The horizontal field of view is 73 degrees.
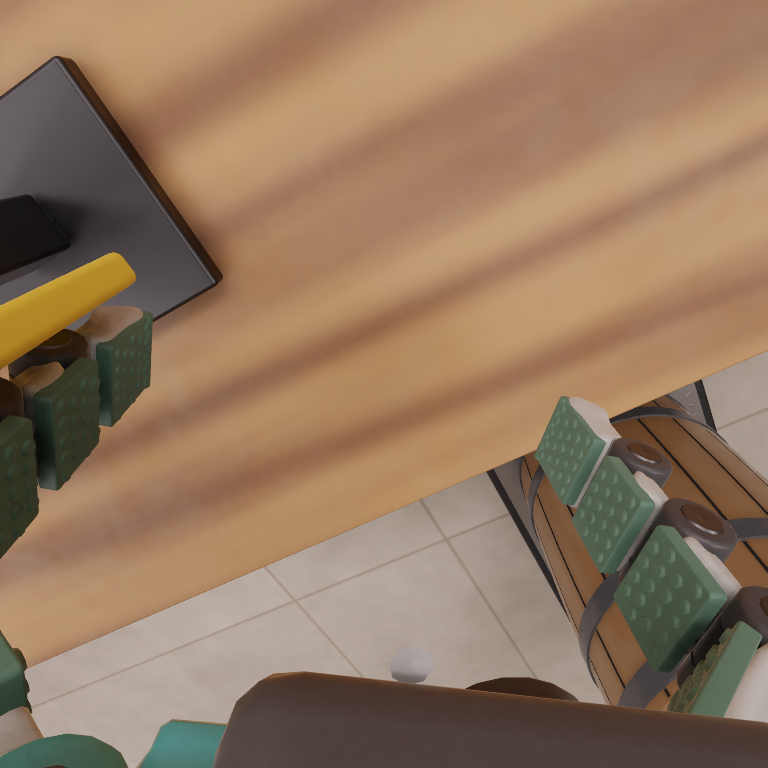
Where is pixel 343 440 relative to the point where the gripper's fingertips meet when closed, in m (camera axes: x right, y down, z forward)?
(-0.011, 0.023, 0.076)

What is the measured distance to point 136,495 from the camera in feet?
0.782

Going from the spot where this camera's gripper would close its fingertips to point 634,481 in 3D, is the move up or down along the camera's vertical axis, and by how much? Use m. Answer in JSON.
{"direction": "down", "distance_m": 0.021}

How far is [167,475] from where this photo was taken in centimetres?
23.3

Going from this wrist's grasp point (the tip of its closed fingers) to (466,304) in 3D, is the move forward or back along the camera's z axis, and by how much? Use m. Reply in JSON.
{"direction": "forward", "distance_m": 0.049}

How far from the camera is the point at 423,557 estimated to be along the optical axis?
4.830 ft

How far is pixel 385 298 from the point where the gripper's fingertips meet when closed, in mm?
59

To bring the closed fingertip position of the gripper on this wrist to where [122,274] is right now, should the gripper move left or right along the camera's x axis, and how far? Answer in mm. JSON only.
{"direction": "left", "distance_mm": 51}

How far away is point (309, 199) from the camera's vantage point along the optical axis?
0.593 ft

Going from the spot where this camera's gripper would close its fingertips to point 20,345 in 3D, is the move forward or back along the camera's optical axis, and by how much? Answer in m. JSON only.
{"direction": "back", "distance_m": 0.068}

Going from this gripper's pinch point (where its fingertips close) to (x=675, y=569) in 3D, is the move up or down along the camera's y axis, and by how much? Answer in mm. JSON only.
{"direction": "down", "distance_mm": 34}

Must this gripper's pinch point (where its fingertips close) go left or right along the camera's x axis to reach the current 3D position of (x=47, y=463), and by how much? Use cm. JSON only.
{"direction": "left", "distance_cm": 5.8}

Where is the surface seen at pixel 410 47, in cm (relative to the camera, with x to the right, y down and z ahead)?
(0.8, -10.5, 16.1)

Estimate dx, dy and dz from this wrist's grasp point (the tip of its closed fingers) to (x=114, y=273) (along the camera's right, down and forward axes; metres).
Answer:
(-0.052, -0.026, -0.037)

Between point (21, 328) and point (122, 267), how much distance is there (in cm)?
3.7

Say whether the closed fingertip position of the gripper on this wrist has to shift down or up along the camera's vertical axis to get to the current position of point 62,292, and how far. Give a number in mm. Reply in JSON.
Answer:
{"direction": "up", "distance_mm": 18}

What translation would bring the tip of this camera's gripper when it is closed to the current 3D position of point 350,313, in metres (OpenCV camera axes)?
(-0.006, -0.029, 0.050)

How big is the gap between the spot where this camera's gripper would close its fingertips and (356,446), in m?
0.082
